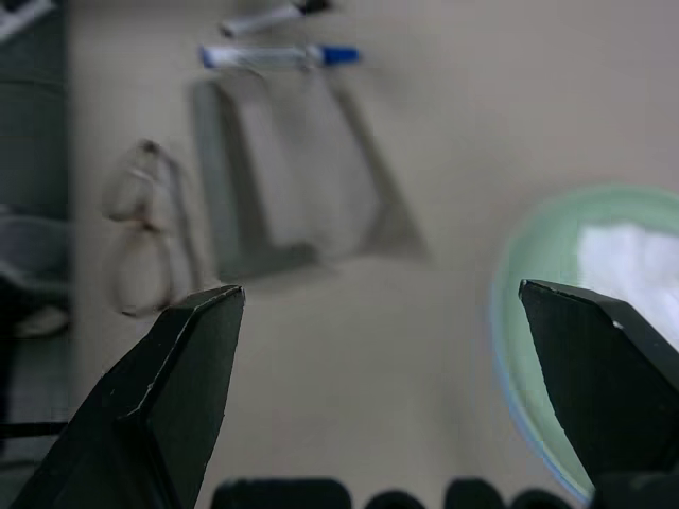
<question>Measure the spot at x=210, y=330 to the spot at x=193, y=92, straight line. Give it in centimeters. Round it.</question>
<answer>Around 25 centimeters</answer>
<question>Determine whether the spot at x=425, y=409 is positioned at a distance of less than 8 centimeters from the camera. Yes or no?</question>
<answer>No</answer>
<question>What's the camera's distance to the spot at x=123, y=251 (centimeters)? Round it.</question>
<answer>Around 23 centimeters</answer>
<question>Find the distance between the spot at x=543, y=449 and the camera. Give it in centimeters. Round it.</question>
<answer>Around 19 centimeters</answer>
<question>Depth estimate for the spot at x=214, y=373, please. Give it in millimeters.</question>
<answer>Around 84 millimeters</answer>
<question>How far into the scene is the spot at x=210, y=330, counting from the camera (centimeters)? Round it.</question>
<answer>Around 8 centimeters</answer>
